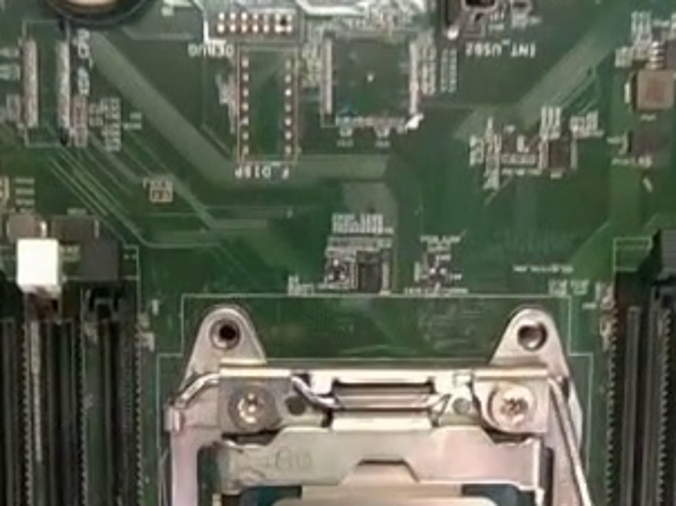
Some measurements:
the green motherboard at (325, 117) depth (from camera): 16.4 centimeters
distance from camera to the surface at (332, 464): 15.6 centimeters
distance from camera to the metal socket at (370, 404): 15.8 centimeters
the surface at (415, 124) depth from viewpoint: 16.6 centimeters
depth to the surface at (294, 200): 16.4 centimeters
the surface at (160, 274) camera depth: 16.1 centimeters
